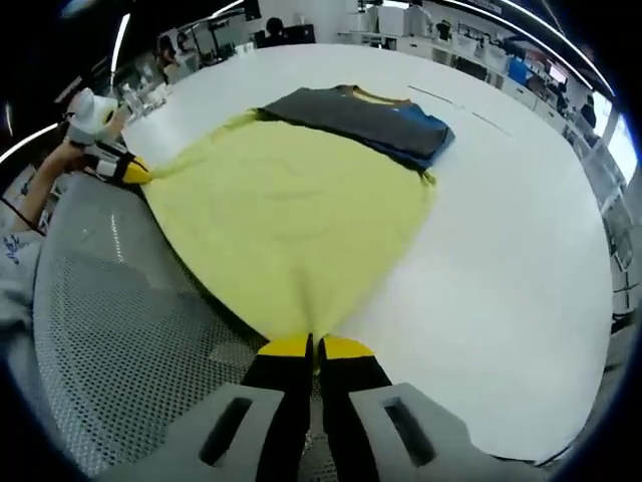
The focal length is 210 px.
Report the depth value at the spread yellow fabric garment at (291, 221).
(A) 193 mm (B) 126 mm
=> A
Find the distance between point (389, 350) and the camera.
(A) 74 mm (B) 143 mm (C) 20 mm (D) 38 mm
=> B
Is point (500, 244) further back in the scene than point (247, 84)?
(A) No (B) Yes
=> A
I'm trying to tell which is farther from the camera, point (288, 227) or point (287, 176).
(A) point (288, 227) (B) point (287, 176)
=> B
depth of point (402, 211)
(A) 315 mm (B) 198 mm (C) 124 mm (D) 501 mm
=> B
Does point (260, 221) sit beyond the 100 mm mark from the camera?
(A) No (B) Yes
=> B
